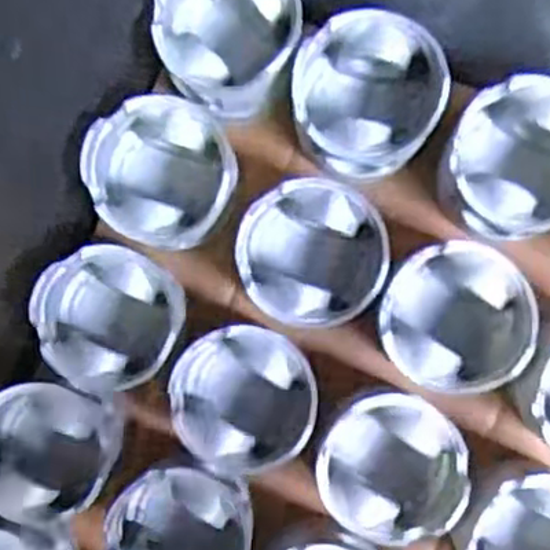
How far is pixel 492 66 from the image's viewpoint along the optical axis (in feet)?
1.94

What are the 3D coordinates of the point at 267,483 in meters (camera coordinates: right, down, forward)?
(-0.006, 0.154, 0.645)

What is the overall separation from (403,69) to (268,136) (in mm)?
106

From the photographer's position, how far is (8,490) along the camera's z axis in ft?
1.85

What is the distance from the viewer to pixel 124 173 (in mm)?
606

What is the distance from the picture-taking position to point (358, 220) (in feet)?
1.84

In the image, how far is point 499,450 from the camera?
2.081 ft

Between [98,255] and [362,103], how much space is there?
0.662 feet

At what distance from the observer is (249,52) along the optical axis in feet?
2.01

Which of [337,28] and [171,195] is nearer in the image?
[337,28]

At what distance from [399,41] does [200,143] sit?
0.14m

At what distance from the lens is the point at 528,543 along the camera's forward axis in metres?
0.58

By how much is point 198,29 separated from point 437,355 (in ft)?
0.87

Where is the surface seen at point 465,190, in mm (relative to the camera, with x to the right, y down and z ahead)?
(114, -50, 547)

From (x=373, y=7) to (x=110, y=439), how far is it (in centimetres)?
31.8

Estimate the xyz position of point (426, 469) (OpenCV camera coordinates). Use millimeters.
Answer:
(102, 131, 591)

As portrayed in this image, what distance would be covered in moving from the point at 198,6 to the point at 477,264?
9.79 inches

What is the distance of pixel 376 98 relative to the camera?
60.1cm

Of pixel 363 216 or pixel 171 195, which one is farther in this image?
pixel 171 195

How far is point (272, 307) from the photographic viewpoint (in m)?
0.56
